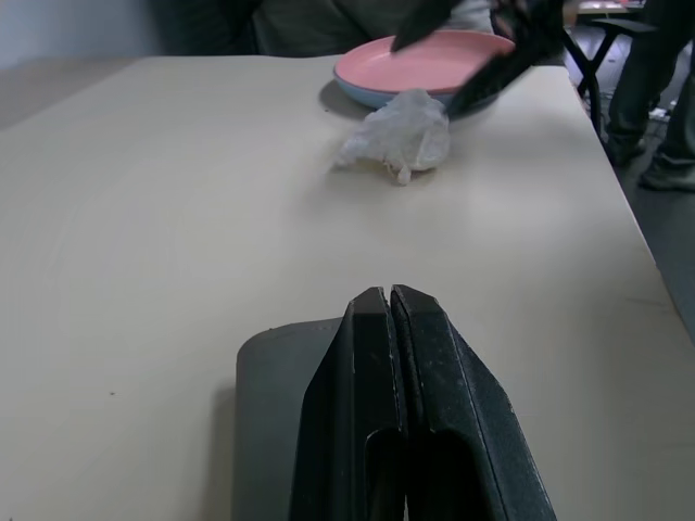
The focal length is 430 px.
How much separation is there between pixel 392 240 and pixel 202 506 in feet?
0.565

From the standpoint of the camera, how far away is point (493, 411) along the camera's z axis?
62mm

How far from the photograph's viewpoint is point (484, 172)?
324mm

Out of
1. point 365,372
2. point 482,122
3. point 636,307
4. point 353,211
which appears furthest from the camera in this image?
point 482,122

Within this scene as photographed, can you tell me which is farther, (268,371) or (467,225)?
(467,225)

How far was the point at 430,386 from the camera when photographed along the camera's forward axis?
0.063 m

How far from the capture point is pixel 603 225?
0.269 meters

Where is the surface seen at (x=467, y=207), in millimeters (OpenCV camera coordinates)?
(80, -37, 289)

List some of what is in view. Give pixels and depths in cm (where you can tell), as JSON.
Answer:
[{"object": "pink plate", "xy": [424, 60]}, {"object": "blue plate", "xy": [365, 94], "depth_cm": 40.6}]

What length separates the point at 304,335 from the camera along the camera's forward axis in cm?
16.8

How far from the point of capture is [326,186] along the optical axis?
32.2 cm

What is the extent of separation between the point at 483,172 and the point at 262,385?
0.793 feet

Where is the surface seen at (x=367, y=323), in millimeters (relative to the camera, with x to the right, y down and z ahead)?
(3, 11, 75)

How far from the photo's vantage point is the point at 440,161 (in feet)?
1.054

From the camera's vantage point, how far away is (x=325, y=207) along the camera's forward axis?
29.9 centimetres

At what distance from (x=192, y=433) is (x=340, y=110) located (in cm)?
34.7

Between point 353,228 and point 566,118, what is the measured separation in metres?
0.254
